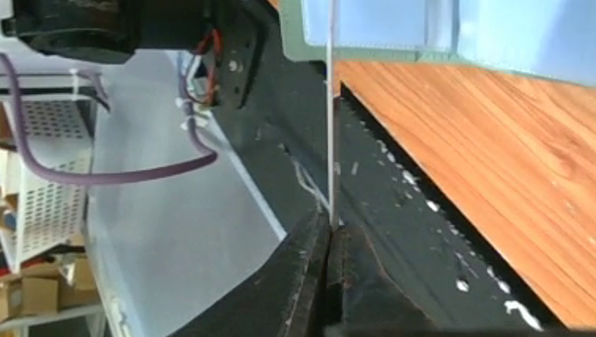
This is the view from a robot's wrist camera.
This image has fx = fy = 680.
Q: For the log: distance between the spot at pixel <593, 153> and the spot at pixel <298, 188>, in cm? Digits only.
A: 23.4
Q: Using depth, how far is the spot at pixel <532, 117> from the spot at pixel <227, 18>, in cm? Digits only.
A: 30.3
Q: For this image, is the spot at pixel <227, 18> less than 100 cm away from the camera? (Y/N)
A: Y
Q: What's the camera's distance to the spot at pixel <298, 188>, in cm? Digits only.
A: 45.8
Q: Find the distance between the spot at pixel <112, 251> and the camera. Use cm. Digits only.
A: 92.1
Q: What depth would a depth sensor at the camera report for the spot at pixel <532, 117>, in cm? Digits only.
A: 27.9
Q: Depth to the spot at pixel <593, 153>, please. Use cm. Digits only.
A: 25.4
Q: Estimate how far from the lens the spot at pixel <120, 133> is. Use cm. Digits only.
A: 84.7
